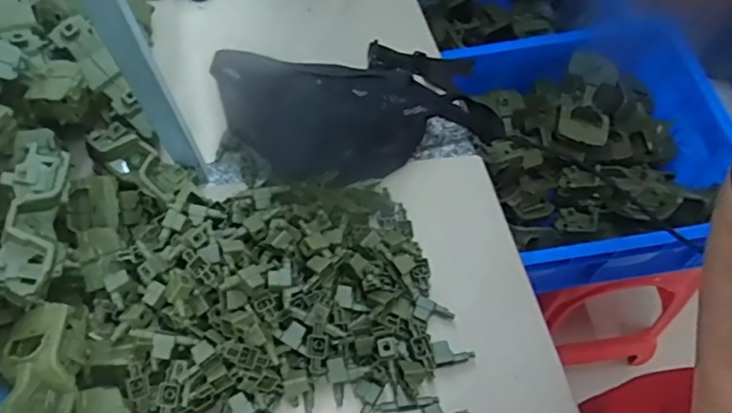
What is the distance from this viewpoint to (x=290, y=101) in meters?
0.692

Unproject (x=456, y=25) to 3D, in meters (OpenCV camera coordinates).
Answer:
(0.199, -0.406, 1.348)

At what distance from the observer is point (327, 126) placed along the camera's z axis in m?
0.708

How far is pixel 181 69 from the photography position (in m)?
0.923

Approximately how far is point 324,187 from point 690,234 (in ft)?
1.634

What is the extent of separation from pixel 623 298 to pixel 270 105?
0.936m

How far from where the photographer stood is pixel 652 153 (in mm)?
970

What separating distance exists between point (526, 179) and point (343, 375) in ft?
1.586

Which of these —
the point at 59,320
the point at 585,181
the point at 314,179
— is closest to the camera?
the point at 59,320

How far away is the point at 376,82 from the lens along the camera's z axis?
0.743 m

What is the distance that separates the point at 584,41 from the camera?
0.981m

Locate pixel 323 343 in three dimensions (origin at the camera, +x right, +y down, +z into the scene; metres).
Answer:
(-0.046, 0.143, 0.608)

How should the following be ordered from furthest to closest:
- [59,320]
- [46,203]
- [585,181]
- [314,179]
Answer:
[585,181], [314,179], [46,203], [59,320]

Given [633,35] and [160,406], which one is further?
[633,35]

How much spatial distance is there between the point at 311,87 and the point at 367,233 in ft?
0.608

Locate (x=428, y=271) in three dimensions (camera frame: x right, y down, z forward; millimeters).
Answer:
(71, 76, 681)

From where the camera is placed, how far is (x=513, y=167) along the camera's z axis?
36.26 inches

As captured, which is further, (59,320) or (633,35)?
(633,35)

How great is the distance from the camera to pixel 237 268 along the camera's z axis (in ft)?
2.040

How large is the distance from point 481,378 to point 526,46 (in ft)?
1.894

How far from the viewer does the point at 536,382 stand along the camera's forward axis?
63.5 centimetres

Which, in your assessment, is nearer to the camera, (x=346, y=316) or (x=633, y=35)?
(x=346, y=316)

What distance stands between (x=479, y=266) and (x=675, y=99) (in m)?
0.546
